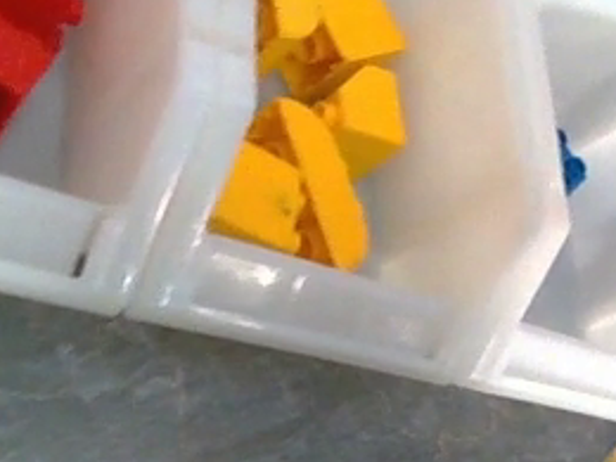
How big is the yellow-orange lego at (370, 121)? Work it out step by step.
Real size ≈ 3.1 cm
Edge pixels: (349, 80), (390, 157)
Apparent size = √((390 − 349)² + (157 − 80)²) = 87 px
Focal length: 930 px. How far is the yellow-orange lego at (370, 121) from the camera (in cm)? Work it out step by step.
Depth = focal length × real size ÷ apparent size = 930 × 3.1 ÷ 87 = 33.1 cm
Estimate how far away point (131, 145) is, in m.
0.241
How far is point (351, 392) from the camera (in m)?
0.333
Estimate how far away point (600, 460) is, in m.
0.414
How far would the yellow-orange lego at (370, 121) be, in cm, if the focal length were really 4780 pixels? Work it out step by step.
Depth = focal length × real size ÷ apparent size = 4780 × 3.1 ÷ 87 = 170.3 cm
